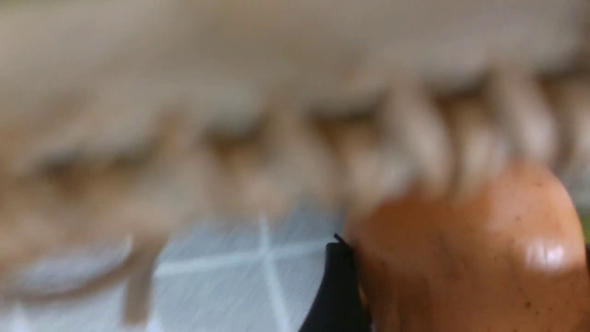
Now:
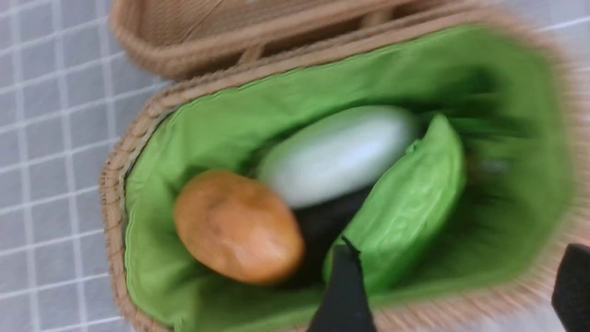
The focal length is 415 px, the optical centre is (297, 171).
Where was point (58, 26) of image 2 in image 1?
out of view
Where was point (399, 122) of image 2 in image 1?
out of view
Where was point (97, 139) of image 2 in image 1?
out of view
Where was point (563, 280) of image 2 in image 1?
on the gripper
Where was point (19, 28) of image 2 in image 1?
out of view
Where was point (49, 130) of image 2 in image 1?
out of view
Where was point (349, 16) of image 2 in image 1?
out of view
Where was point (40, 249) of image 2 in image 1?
out of view
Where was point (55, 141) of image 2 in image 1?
out of view
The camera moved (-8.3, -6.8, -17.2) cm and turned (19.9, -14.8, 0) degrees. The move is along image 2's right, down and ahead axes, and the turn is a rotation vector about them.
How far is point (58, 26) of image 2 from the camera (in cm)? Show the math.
In image 1: out of view, so can't triangulate
Depth ≈ 42.0 cm
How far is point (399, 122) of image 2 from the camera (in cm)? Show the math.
In image 1: out of view, so can't triangulate
Depth ≈ 27.1 cm
